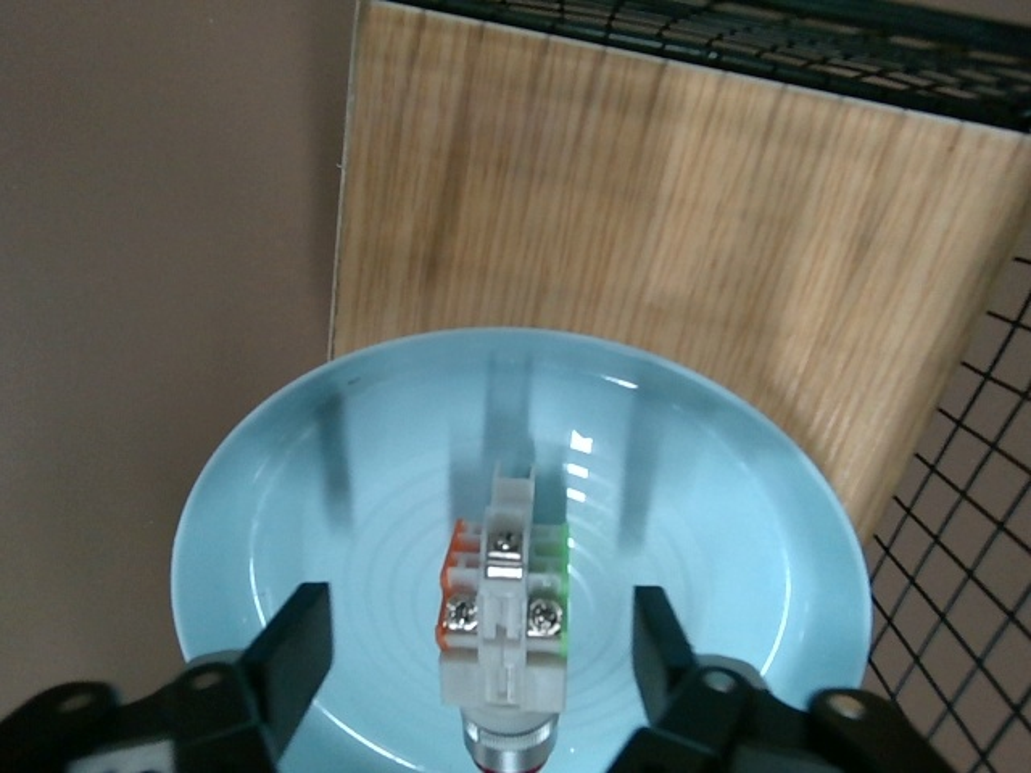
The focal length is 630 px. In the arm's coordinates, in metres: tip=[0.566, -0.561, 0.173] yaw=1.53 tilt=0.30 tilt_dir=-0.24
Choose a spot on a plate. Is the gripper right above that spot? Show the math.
Plate: pixel (342, 483)
Where the gripper would land: (481, 629)
Gap right in the picture: about -0.038 m
Gap up in the picture: about 0.033 m
Picture right, in the arm's axes = (cos(yaw), sin(yaw)) = (cos(1.53), sin(1.53)) = (0.041, 0.999)
Picture up, in the arm's axes = (-sin(yaw), cos(yaw)) = (-0.999, 0.041)
Move = gap right * picture right + gap up * picture up = -0.038 * (0.041, 0.999) + 0.033 * (-0.999, 0.041) = (-0.035, -0.037) m
Target = tip + move = (0.566, -0.561) + (-0.035, -0.037) = (0.531, -0.598) m
Distance to move = sqrt((-0.035)^2 + (-0.037)^2) = 0.051 m
Lined up (within 0.02 m)? 0.051 >= 0.02, so no
